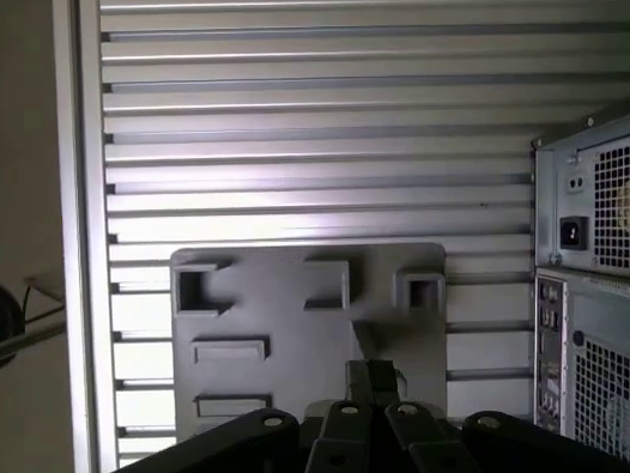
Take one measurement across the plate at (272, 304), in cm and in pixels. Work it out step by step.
Real span: about 21.4 cm
Opposite edges: (175, 345), (446, 335)
Span in the image = sqrt((446 - 175)^2 + (345 - 335)^2) = 271 px
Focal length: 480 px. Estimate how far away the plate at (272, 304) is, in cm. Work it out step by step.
Depth = focal length * real span / span in the image = 480 * 21.4 / 271 = 37.9 cm
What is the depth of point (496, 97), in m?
0.371
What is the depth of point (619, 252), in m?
0.289
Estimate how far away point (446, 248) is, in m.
0.378
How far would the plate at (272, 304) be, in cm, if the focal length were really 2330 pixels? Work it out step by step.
Depth = focal length * real span / span in the image = 2330 * 21.4 / 271 = 184.0 cm
